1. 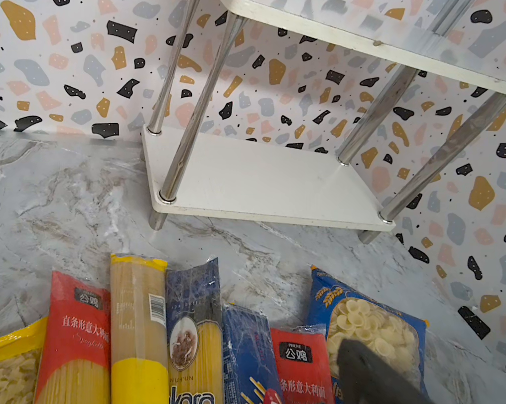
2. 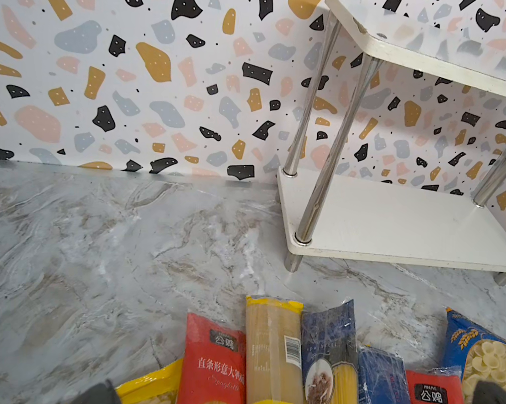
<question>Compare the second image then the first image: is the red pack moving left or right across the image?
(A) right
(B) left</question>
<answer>B</answer>
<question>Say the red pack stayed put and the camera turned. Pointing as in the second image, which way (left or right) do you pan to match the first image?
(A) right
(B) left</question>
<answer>A</answer>
